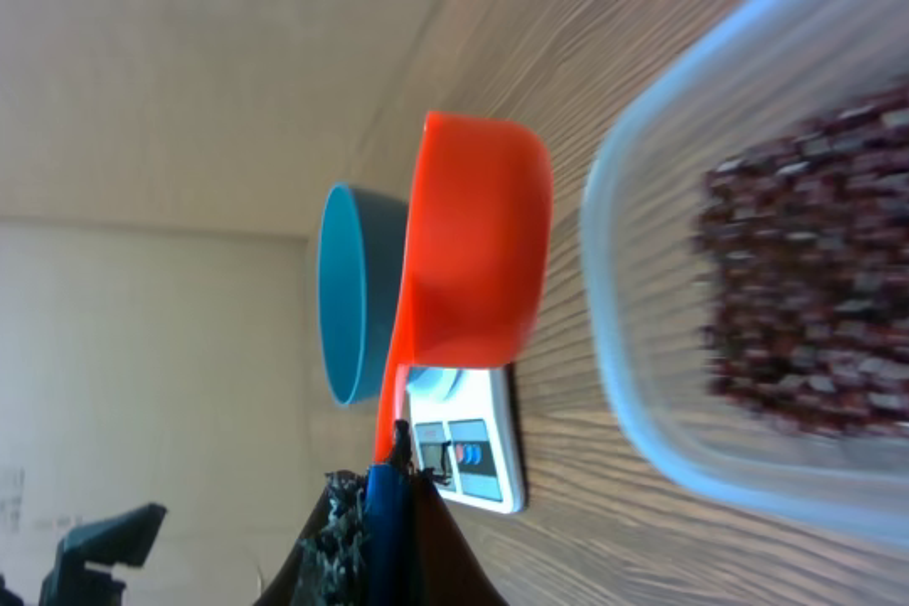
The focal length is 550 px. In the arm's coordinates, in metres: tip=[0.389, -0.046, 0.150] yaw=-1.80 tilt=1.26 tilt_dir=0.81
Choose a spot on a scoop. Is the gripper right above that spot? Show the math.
Scoop: at (478, 226)
Spot straight below the gripper: (883, 450)
Gap right in the image ≈ -0.008 m
Gap up in the image ≈ 0.052 m
Image right, in the arm's axes = (cos(yaw), sin(yaw)) = (cos(-1.80), sin(-1.80)) = (-0.227, -0.974)
Image up, in the arm's axes = (-sin(yaw), cos(yaw)) = (0.974, -0.227)
Move = gap right × image right + gap up × image up = -0.008 × (-0.227, -0.974) + 0.052 × (0.974, -0.227) = (0.052, -0.004) m
New position = tip + move = (0.389, -0.046) + (0.052, -0.004) = (0.441, -0.050) m
Length of the move = √(0.052² + (-0.004)²) = 0.052 m
Lined up (within 0.02 m)? 0.052 ≥ 0.02, so no
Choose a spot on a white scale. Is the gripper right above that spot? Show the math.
White scale: at (460, 398)
Spot straight below the gripper: (883, 450)
Gap right in the image ≈ -0.271 m
Gap up in the image ≈ -0.012 m, ignoring height (the point only appears above the landing spot because of the viewpoint)
Image right, in the arm's axes = (cos(yaw), sin(yaw)) = (cos(-1.80), sin(-1.80)) = (-0.227, -0.974)
Image up, in the arm's axes = (-sin(yaw), cos(yaw)) = (0.974, -0.227)
Move = gap right × image right + gap up × image up = -0.271 × (-0.227, -0.974) + (-0.012) × (0.974, -0.227) = (0.050, 0.267) m
New position = tip + move = (0.389, -0.046) + (0.050, 0.267) = (0.439, 0.221) m
Length of the move = √(0.050² + 0.267²) = 0.272 m
Lined up (within 0.02 m)? 0.272 ≥ 0.02, so no
